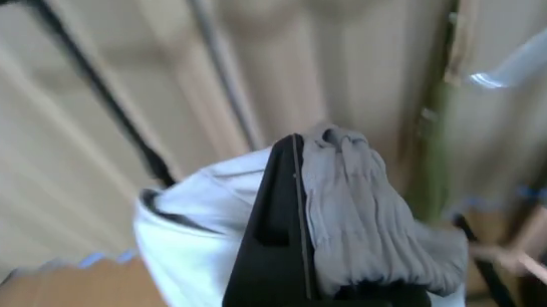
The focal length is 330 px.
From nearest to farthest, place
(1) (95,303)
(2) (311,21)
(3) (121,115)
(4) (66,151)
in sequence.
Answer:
(3) (121,115)
(2) (311,21)
(4) (66,151)
(1) (95,303)

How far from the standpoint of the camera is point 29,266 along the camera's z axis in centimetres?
154.8

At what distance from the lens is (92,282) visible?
4.829ft

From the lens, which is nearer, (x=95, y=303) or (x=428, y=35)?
(x=428, y=35)

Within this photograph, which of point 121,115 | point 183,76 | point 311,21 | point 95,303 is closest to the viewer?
point 121,115

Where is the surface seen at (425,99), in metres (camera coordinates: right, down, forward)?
(0.389, -0.138, 0.841)

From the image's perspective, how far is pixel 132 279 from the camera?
4.697 ft

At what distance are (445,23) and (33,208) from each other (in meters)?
1.357

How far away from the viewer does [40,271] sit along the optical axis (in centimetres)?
157.1

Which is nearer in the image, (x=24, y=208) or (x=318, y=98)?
(x=318, y=98)

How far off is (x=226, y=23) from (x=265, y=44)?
0.114 meters

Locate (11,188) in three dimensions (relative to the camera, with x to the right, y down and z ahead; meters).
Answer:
(-0.826, 0.110, 1.049)

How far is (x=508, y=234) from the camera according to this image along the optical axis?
1131 mm

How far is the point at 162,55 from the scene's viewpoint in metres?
0.768

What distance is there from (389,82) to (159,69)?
54.6 centimetres

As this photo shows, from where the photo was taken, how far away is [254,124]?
0.841 metres

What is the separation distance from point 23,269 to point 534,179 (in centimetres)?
216.6

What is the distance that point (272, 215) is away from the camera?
83 millimetres

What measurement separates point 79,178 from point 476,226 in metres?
1.371

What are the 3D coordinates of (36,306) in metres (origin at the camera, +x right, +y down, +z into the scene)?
(-1.052, 0.682, 1.462)

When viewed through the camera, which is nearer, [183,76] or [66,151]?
[183,76]

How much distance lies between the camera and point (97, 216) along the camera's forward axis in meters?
1.164

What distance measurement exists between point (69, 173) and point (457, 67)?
1.113 m
